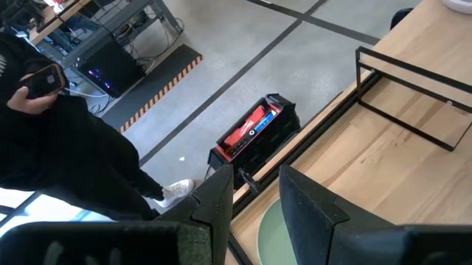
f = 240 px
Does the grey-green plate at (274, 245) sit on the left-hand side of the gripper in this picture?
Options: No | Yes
No
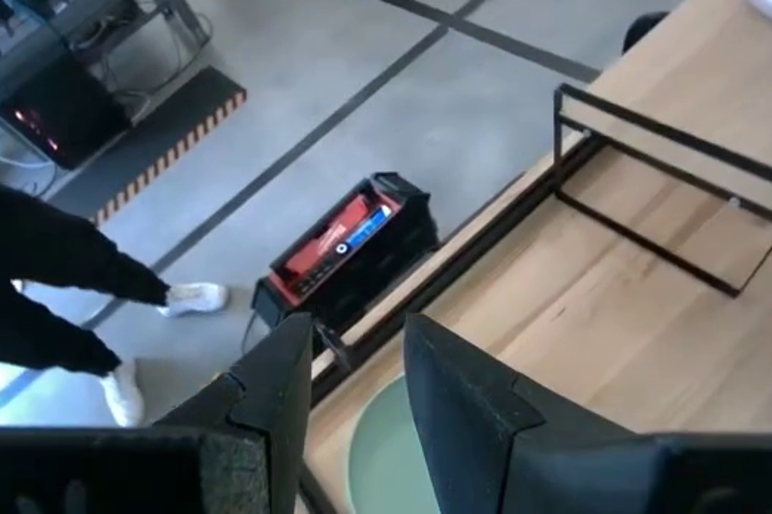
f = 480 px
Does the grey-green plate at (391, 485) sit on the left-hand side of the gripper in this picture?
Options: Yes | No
No
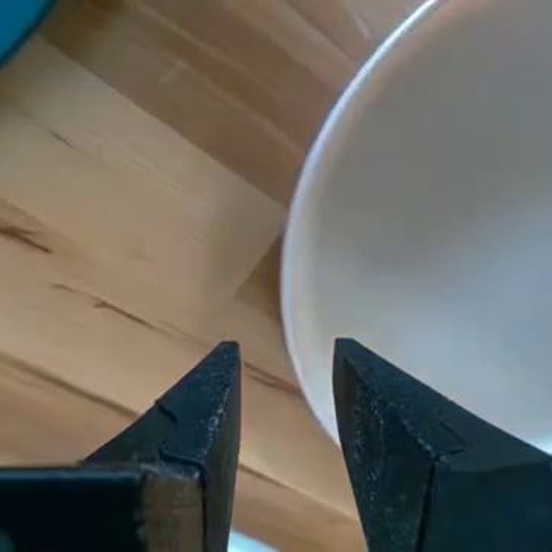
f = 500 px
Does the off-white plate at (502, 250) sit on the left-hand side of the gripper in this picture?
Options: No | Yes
No
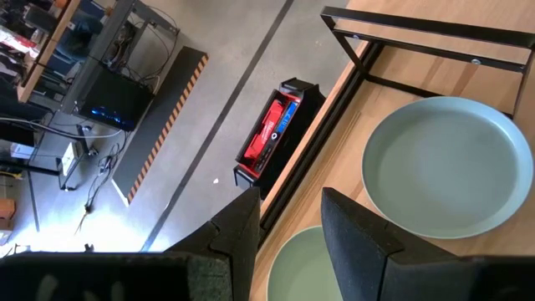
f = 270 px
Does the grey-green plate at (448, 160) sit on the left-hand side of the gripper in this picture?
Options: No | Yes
No
